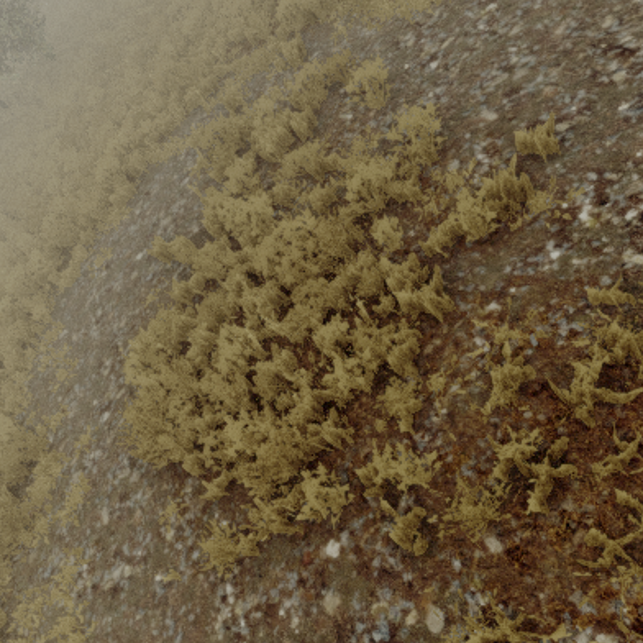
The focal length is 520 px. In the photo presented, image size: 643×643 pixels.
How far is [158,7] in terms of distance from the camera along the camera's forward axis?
51.7 feet

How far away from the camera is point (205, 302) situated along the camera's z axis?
715 cm

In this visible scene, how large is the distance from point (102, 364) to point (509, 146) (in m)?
6.85

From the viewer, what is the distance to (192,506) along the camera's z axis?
19.6ft

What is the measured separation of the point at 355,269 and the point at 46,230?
331 inches

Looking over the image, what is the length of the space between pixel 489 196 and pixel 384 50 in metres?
4.37

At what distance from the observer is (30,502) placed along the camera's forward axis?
298 inches

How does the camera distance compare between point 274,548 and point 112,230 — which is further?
point 112,230

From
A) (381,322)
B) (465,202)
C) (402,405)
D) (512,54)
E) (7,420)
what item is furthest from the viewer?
(7,420)

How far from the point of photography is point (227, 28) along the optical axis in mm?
12902

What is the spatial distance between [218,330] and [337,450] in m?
2.85

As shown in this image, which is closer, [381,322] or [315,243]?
[381,322]

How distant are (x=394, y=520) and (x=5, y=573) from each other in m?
6.25

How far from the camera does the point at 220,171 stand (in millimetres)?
9558

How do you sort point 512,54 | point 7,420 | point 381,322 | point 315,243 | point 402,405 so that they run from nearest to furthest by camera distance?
point 402,405 < point 381,322 < point 315,243 < point 512,54 < point 7,420

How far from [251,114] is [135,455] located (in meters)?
6.30

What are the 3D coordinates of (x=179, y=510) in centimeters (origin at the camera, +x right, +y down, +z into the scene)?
(-171, 229, 603)

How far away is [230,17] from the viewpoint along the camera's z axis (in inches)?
505

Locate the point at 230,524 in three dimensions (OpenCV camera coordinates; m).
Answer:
(-1.01, 2.24, 5.55)

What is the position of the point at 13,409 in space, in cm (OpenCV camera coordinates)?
(-583, 167, 944)

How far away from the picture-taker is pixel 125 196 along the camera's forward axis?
11.4m

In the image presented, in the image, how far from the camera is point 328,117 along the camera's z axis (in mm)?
8747
